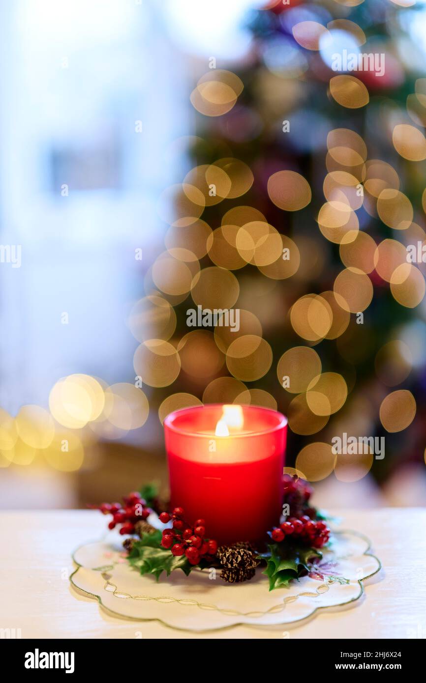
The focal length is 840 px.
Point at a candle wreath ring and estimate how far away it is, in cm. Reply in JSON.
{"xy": [206, 553], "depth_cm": 53.5}
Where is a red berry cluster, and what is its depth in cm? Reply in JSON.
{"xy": [303, 531], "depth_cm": 54.7}
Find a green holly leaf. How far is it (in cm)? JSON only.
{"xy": [156, 556], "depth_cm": 54.6}
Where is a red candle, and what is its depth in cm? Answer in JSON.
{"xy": [227, 467], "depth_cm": 54.3}
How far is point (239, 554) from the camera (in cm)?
53.3
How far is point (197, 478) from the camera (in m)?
0.550
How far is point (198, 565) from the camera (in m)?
0.540
